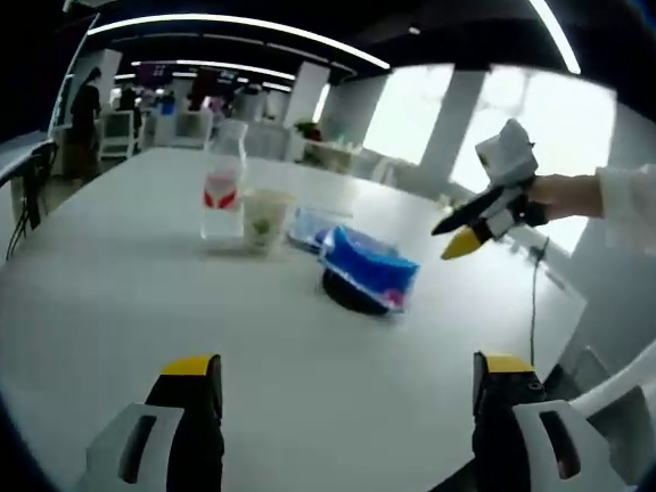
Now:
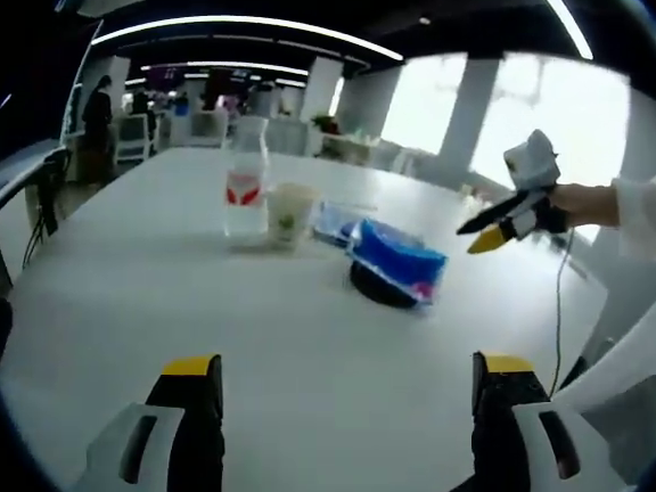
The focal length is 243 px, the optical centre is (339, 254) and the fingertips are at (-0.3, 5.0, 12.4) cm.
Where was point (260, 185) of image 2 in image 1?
[237, 188]
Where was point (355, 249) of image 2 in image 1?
[328, 256]
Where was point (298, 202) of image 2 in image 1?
[274, 207]
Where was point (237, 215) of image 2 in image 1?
[214, 218]
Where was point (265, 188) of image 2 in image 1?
[242, 192]
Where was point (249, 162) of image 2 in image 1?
[228, 165]
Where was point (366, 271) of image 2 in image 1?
[337, 278]
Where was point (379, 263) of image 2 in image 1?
[351, 270]
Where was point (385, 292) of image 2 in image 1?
[356, 299]
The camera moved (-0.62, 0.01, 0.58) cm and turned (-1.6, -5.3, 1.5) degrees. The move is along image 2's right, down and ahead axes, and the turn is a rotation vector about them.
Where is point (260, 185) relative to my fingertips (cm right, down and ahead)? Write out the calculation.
Match in image 1: (237, 188)
Lens distortion: small
With the camera's turn undone = (237, 188) rotated by (1.6, 5.3, -1.5) degrees = (260, 185)
Disparity in x = 260 - 260 = 0 px, too small to triangulate
Depth by eye ≈ 28.7 cm
Right of the camera ≈ -10.1 cm
Down from the camera ≈ -8.8 cm
From the fingertips = (right, down, depth) - fingertips = (-10.1, -8.8, 28.7) - (-0.3, 5.0, 12.4) = (-9.8, -13.8, 16.3) cm
Is that point where the fingertips would close? no
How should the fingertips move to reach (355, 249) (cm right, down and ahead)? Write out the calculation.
Match in image 1: (328, 256)
Lens distortion: small
With the camera's turn undone = (328, 256) rotated by (1.6, 5.3, -1.5) degrees = (350, 249)
Disparity in x = 350 - 355 = -5 px, too small to triangulate
Depth by eye ≈ 31.2 cm
Right of the camera = (x - centre x) × depth / focal length = (355 - 339) × 31.2 / 243 = 2.1 cm
Down from the camera = (y - centre y) × depth / focal length = (249 - 254) × 31.2 / 243 = -0.6 cm
From the fingertips = (right, down, depth) - fingertips = (2.1, -0.6, 31.2) - (-0.3, 5.0, 12.4) = (2.4, -5.6, 18.8) cm
Is that point where the fingertips would close? no
